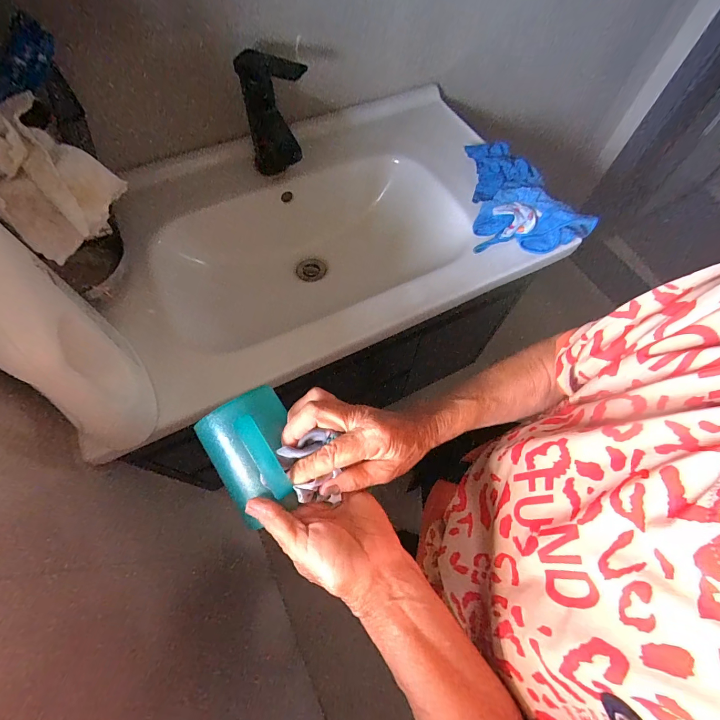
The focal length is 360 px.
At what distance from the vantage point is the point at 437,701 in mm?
227

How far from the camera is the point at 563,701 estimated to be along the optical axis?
222mm

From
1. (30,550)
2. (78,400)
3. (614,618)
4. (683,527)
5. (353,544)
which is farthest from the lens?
(30,550)

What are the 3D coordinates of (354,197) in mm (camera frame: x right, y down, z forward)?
(-11, -320, 711)

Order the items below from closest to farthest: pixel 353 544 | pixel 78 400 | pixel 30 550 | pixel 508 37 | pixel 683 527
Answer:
1. pixel 683 527
2. pixel 353 544
3. pixel 78 400
4. pixel 30 550
5. pixel 508 37

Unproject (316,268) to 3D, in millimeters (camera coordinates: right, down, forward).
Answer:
(-90, -189, 742)

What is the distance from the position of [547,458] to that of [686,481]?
9.6 centimetres

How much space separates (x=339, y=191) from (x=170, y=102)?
0.988ft

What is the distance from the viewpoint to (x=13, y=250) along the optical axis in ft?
1.035

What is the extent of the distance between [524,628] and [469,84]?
3.136 ft

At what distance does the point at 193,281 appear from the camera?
0.609 meters

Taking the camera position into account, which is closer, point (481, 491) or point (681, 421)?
point (681, 421)

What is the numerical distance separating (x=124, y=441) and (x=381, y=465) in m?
0.326

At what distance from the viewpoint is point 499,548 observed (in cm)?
29.9

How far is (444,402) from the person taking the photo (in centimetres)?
34.0

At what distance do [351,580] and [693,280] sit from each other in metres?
0.320

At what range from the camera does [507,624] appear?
259 millimetres

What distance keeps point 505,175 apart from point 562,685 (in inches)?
26.04

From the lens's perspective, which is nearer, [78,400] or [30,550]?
[78,400]

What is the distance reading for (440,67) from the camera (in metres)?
0.713

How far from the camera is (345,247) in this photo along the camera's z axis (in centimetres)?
74.9

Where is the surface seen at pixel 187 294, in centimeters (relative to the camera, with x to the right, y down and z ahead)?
(-28.3, -10.8, 59.1)

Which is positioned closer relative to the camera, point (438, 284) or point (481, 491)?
point (481, 491)
